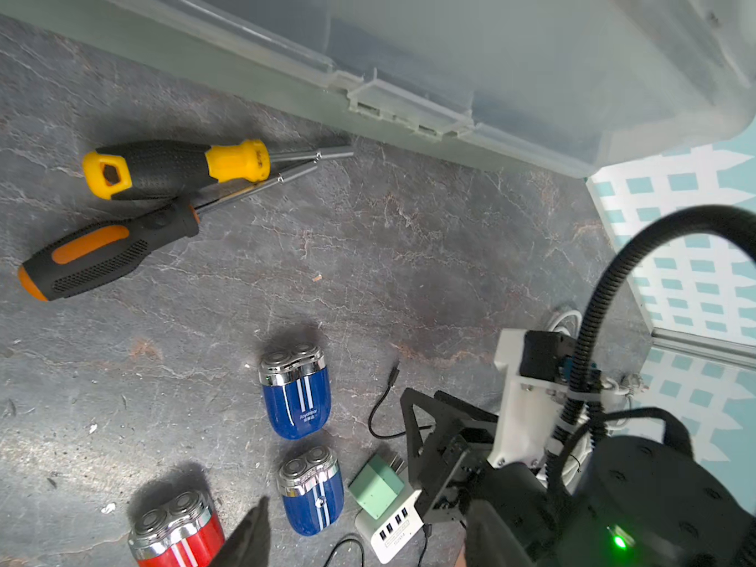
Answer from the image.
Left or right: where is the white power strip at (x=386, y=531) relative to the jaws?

My answer: right.

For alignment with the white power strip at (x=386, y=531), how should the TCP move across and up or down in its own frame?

Move 2 centimeters to the right and 27 centimeters down.

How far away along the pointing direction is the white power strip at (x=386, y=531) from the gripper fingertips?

The white power strip at (x=386, y=531): 19 centimeters.

